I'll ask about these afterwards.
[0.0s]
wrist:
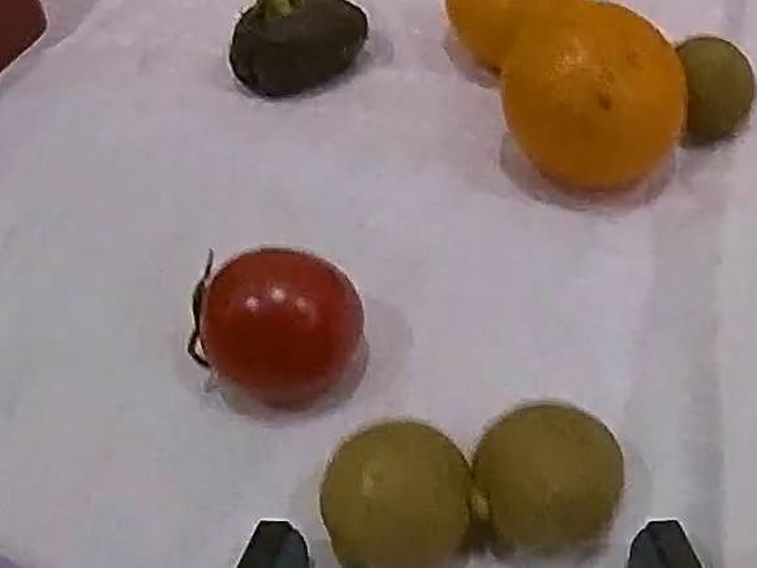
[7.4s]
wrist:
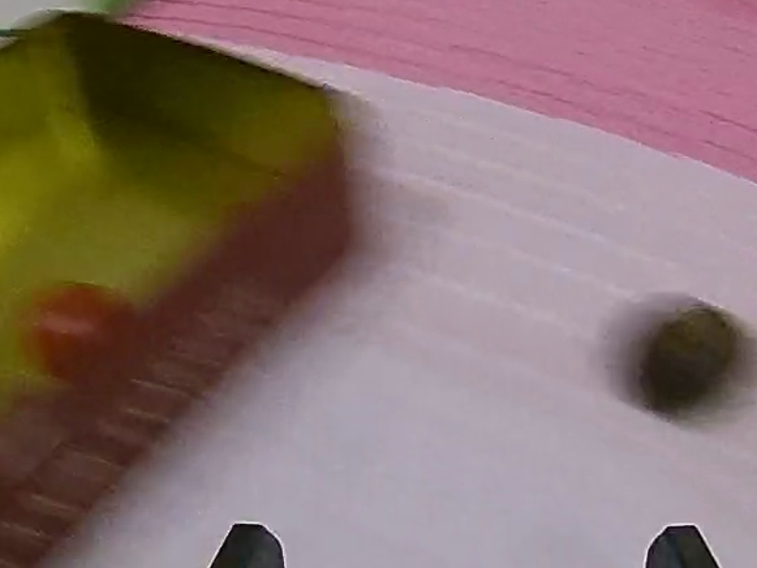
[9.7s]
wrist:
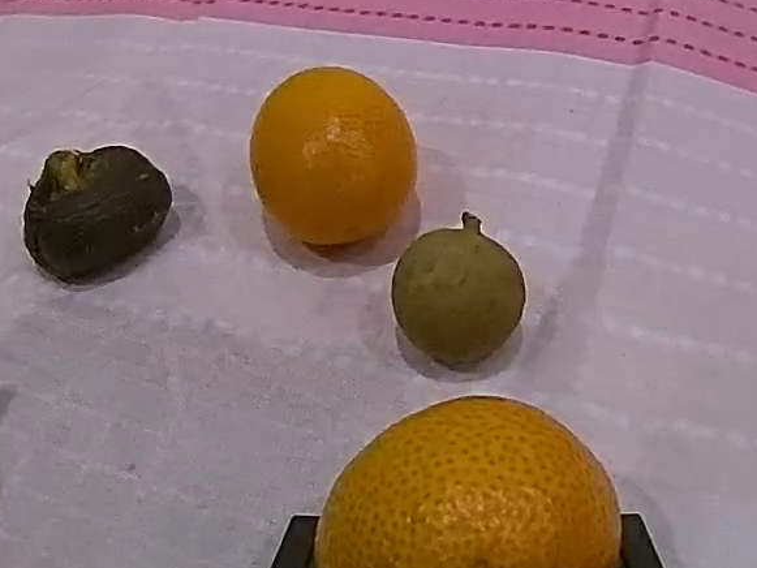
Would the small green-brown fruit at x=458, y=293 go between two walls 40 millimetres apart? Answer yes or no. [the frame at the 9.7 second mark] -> Yes.
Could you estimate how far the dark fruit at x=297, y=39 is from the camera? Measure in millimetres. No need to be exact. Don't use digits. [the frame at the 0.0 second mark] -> One hundred eighty-nine millimetres.
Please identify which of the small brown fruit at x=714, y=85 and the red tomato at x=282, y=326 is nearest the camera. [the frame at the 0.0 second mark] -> The red tomato.
